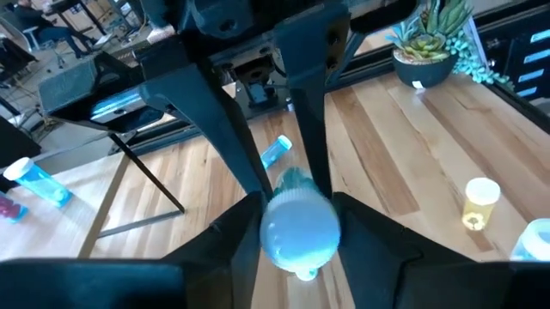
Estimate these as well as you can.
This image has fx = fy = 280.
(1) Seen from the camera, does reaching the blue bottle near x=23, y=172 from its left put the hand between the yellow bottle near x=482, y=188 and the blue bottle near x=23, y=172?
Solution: no
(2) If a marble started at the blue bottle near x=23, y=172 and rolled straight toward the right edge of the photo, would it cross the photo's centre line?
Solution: yes
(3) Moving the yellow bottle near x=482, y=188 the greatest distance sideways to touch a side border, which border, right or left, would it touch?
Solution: left
